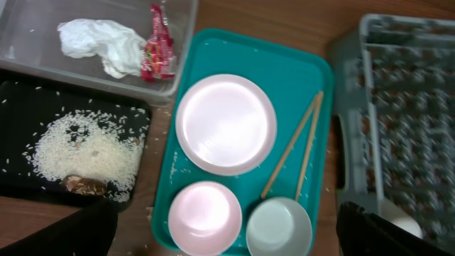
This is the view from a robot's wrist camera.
Is the pale plate at pixel <226, 117> more than 9 cm wide?
A) Yes
B) No
A)
If someone slid the pale plate at pixel <226, 117> over to the pink bowl at pixel <204, 222>, would it travel up or down in the frame?
A) down
B) up
A)
In the image, is the red wrapper up or down from the pink bowl at pixel <204, 222>?
A) up
B) down
A)
